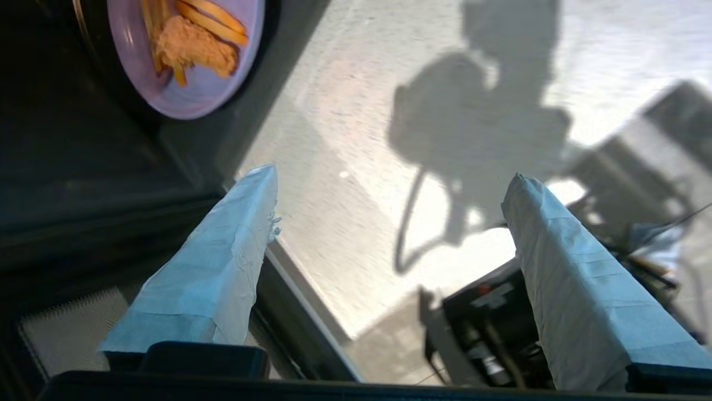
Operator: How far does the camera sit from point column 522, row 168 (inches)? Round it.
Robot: 11 inches
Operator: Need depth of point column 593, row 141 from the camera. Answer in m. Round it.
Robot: 0.25 metres
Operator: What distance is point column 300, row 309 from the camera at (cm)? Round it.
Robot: 40 centimetres
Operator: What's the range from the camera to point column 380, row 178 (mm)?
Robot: 333 millimetres
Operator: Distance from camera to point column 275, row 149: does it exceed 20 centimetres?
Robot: Yes
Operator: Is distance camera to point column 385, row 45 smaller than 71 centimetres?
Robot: Yes
